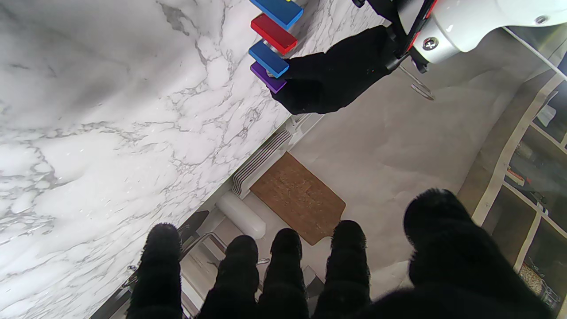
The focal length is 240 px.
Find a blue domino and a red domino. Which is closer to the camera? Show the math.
Blue domino: pixel (264, 56), depth: about 26.4 cm
Red domino: pixel (272, 32), depth: about 23.6 cm
Compare the depths: 23.6 < 26.4
Answer: red domino
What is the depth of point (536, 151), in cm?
75.3
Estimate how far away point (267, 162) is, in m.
0.74
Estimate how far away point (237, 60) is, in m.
0.26
